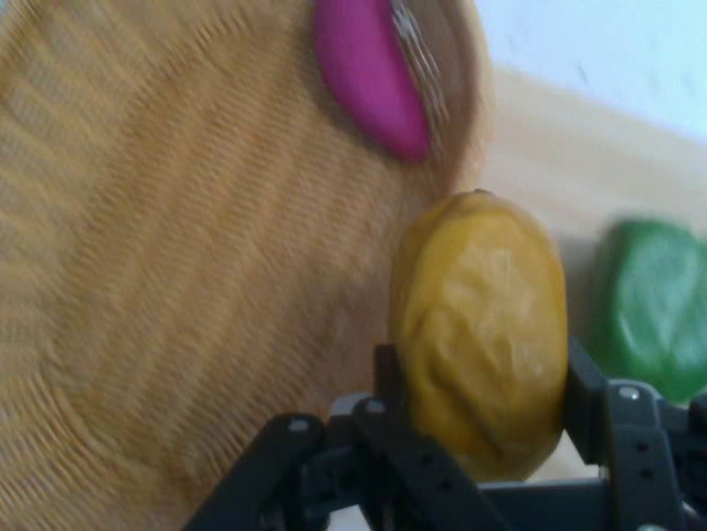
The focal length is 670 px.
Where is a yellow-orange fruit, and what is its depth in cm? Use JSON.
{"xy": [481, 326], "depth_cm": 15.3}
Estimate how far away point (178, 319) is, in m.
0.375
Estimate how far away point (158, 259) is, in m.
0.383
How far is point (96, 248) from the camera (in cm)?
38.8
